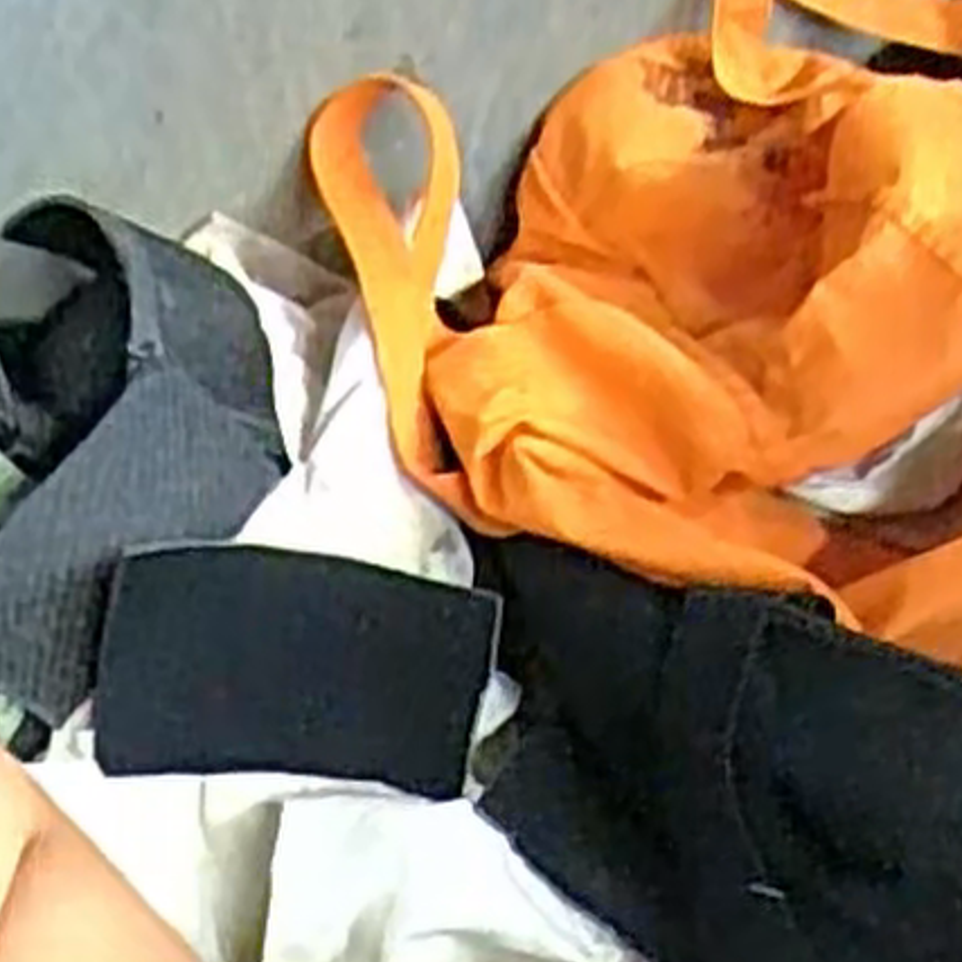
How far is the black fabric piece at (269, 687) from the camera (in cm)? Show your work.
Edges: (95, 649), (491, 677)
Actual size: about 11.8 cm
Apparent size = sqrt((491 - 95)^2 + (677 - 649)^2) = 397 px
Focal length: about 1630 px
Depth = focal length * actual size / apparent size = 1630 * 11.8 / 397 = 48.4 cm
